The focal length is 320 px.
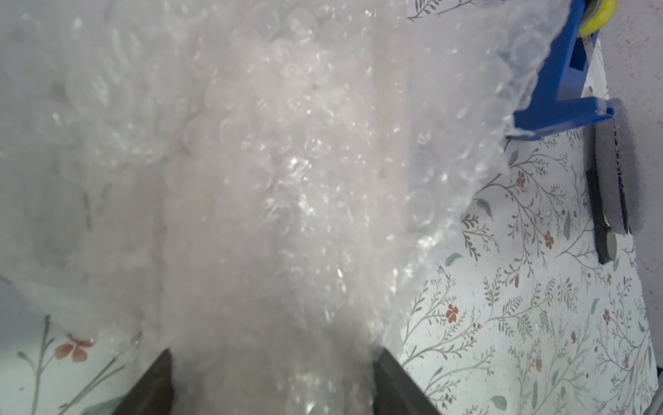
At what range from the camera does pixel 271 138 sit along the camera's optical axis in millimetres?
76

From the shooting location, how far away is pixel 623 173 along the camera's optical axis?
0.444m

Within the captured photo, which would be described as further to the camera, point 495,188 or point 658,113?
point 658,113

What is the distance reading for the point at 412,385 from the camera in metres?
0.082

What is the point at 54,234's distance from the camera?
10.8cm

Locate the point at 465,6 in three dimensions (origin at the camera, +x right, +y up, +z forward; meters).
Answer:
(0.114, 0.163, 0.282)

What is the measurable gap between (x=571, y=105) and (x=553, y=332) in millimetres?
203

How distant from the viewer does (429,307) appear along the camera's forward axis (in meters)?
0.243

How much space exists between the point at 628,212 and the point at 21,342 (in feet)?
1.903

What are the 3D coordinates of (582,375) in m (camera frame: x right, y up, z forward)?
(0.257, -0.161, 0.384)

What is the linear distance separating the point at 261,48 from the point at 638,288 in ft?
2.059

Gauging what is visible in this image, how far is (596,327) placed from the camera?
42.7 centimetres

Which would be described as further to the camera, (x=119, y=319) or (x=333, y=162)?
(x=119, y=319)

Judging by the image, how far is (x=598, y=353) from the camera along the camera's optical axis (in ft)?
1.384

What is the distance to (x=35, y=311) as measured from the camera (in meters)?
0.107

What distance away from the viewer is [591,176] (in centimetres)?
43.8

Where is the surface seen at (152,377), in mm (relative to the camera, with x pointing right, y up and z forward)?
(-46, -40, 77)

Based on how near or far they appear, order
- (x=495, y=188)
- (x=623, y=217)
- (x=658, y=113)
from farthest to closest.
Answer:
(x=658, y=113) > (x=623, y=217) > (x=495, y=188)

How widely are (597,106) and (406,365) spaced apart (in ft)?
0.834

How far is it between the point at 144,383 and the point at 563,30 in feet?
1.239

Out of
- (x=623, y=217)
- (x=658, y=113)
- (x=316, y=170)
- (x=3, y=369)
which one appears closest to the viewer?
(x=316, y=170)

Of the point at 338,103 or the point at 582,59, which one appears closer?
the point at 338,103

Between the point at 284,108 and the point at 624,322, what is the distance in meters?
0.575
